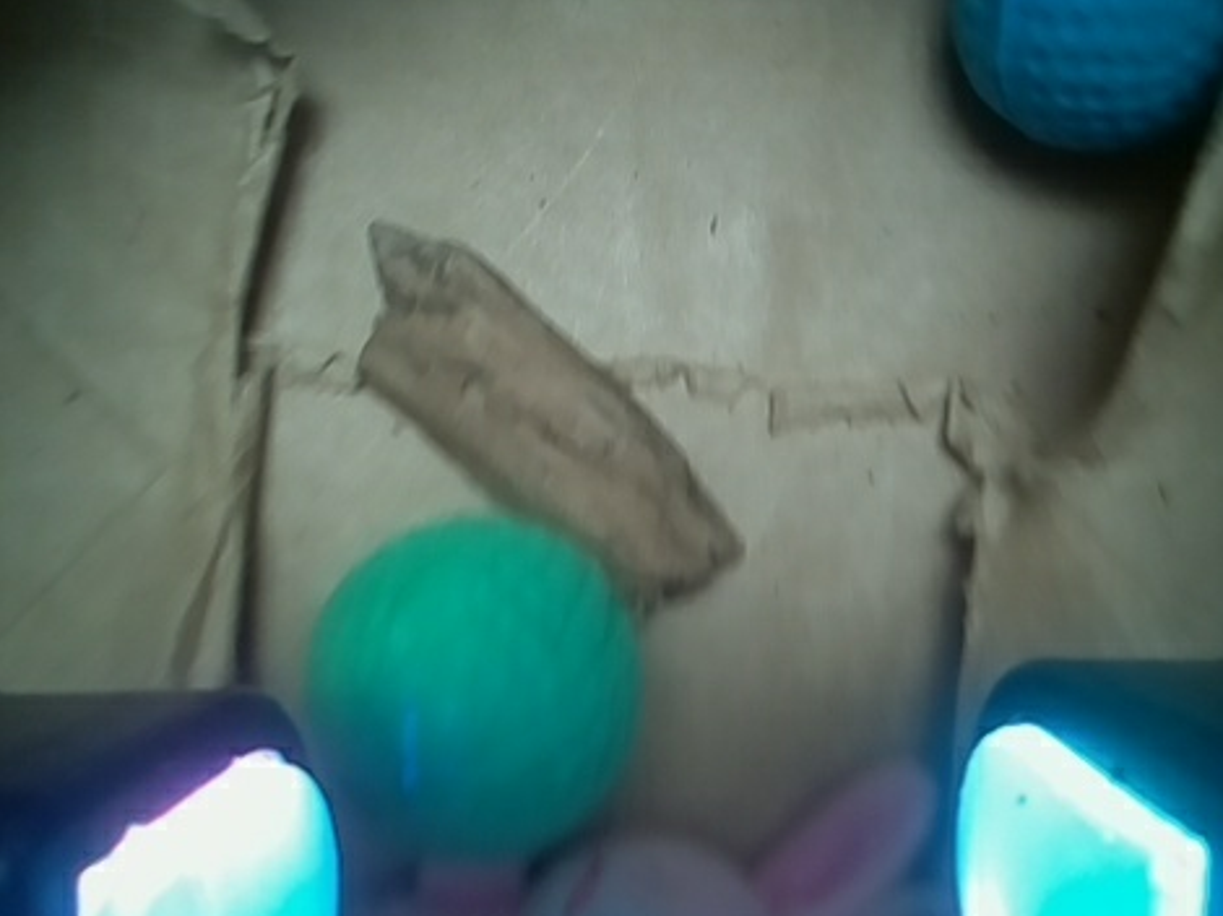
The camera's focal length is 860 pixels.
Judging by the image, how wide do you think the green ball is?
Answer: 3.5 cm
